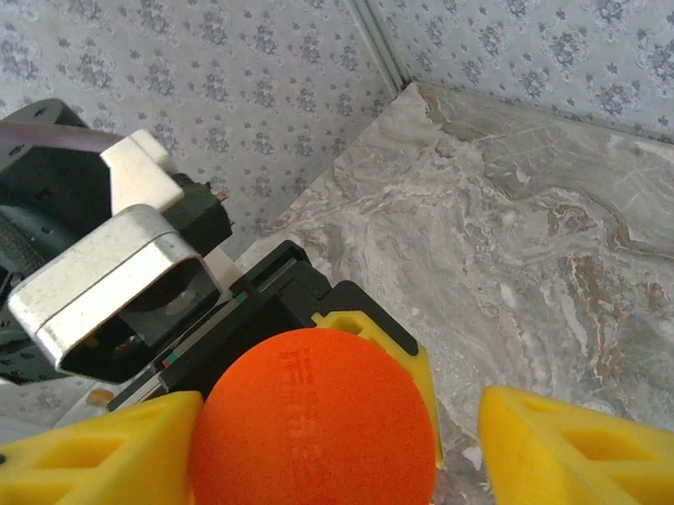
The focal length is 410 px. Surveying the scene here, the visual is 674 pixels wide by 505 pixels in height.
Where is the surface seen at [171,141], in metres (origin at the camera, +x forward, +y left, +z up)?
(0.681, 0.278, 0.186)

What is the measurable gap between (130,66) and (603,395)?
2.377 ft

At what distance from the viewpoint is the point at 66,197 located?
0.166m

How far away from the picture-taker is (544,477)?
0.066 m

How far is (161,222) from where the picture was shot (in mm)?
107

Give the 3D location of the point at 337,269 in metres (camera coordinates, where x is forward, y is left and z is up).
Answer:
(0.634, 0.001, -0.026)

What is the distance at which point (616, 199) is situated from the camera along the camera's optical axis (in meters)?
0.474

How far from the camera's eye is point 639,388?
1.213 ft

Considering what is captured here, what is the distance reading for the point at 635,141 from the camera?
50.1cm

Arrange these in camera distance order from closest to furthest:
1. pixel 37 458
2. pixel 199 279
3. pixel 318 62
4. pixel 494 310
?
1. pixel 37 458
2. pixel 199 279
3. pixel 494 310
4. pixel 318 62

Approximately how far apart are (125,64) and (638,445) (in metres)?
0.712

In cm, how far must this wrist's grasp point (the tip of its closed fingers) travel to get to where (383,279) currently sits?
49.1

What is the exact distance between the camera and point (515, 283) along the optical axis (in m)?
0.481

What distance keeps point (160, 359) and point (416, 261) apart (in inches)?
17.80

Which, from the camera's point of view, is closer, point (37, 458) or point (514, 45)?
point (37, 458)

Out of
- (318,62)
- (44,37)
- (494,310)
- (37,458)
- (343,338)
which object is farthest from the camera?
(318,62)

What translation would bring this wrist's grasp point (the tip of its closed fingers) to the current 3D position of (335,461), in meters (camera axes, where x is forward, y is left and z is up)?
(-0.015, 0.002, -0.005)

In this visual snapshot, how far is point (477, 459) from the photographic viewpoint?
0.404 metres

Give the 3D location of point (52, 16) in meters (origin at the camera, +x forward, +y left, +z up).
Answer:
(0.531, 0.373, 0.309)

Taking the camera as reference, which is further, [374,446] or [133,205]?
[133,205]

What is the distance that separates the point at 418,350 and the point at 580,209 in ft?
1.439

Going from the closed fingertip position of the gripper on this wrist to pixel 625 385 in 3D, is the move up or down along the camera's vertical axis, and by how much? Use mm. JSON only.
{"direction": "down", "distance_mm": 87}

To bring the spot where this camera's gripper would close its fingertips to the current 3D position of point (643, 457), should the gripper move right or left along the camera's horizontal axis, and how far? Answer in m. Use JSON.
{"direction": "right", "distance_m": 0.046}

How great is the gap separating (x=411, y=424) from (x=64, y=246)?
165 mm

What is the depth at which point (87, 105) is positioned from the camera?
595 mm

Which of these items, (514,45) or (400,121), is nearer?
(514,45)

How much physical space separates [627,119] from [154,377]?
0.605 metres
